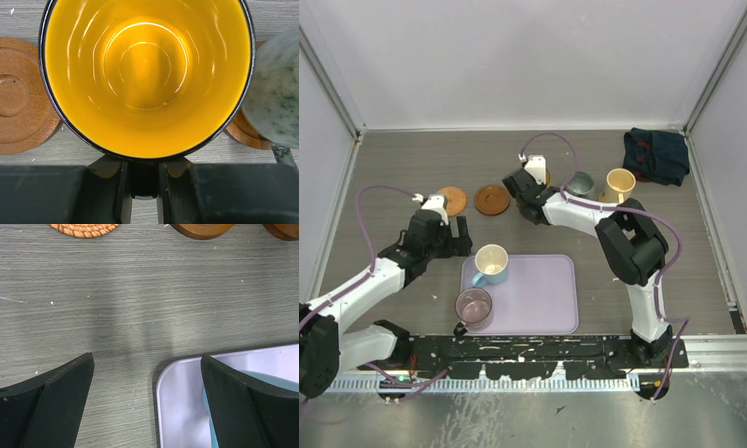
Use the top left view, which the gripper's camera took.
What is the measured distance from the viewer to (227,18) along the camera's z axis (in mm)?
89

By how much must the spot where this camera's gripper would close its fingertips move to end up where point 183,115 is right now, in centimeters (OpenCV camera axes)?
(2.4, -1.7, -4.1)

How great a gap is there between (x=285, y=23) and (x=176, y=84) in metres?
0.156

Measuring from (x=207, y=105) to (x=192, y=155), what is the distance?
10.5 centimetres

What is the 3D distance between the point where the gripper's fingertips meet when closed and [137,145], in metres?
0.057

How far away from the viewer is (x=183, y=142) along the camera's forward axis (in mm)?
90

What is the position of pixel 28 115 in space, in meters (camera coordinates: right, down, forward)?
(-0.112, 0.001, 0.171)

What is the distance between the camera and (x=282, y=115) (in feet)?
0.388

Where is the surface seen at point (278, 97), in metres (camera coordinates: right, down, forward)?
(0.084, -0.011, 0.117)

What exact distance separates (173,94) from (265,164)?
0.104 metres

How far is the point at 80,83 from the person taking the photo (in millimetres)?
108

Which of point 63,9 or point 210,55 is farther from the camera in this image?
point 210,55

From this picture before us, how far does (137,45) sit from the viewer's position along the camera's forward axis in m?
0.134

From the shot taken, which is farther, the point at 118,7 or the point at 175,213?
the point at 118,7

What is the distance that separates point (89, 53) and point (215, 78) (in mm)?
79

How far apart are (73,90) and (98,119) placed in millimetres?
21

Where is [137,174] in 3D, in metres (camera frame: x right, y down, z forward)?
(-0.005, 0.031, 0.094)

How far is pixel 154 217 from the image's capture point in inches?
7.52

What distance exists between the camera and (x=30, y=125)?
0.172m

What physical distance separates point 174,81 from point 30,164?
6.39 inches

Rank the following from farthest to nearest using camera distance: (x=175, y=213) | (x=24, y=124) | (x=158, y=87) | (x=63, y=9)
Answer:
(x=24, y=124), (x=158, y=87), (x=63, y=9), (x=175, y=213)

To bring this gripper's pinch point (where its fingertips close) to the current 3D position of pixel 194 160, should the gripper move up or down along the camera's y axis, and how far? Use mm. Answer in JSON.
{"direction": "down", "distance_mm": 30}

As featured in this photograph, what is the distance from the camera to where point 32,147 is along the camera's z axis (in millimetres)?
171

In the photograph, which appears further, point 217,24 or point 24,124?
point 24,124

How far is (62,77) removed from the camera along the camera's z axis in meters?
0.094

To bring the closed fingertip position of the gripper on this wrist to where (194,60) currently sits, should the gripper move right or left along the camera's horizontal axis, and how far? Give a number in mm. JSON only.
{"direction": "right", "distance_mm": 34}

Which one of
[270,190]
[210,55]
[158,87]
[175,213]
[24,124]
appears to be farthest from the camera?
[24,124]
